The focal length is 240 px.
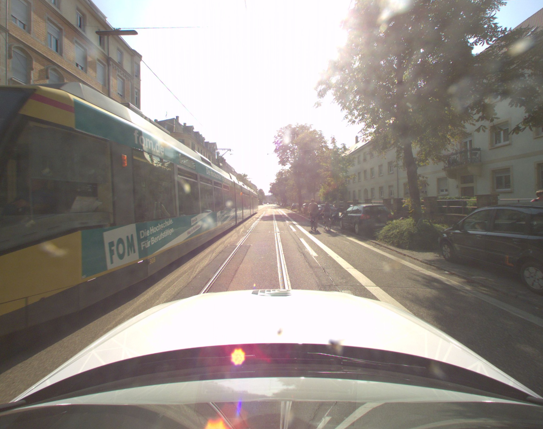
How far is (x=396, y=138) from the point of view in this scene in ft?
36.6

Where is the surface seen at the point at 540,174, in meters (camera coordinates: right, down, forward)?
(15.27, -2.28, 13.58)

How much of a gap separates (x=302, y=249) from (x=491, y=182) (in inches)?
663

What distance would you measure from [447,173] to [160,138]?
22180 millimetres

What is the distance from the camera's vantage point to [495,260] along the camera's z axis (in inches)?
196

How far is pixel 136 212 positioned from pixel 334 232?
1063 cm

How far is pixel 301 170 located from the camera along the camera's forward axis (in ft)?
95.4

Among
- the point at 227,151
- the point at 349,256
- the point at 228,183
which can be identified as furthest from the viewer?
the point at 227,151

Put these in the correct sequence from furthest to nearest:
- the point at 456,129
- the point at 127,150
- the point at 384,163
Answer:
the point at 384,163 > the point at 456,129 > the point at 127,150

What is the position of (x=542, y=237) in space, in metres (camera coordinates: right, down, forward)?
(4.48, 0.37, 4.03)

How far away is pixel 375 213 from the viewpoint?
1121 cm

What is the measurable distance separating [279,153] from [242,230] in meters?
26.5

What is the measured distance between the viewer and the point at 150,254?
173 inches

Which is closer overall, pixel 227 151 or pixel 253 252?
pixel 253 252

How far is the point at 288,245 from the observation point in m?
8.60

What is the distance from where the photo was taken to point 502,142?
1567 cm

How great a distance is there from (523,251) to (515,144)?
51.5ft

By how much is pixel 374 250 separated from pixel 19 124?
349 inches

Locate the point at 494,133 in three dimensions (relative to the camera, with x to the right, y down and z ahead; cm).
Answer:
(592, -213, 626)

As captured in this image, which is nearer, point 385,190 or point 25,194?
point 25,194

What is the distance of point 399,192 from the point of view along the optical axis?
92.7 ft

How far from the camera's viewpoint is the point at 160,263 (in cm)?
473

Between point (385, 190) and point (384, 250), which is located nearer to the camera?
point (384, 250)
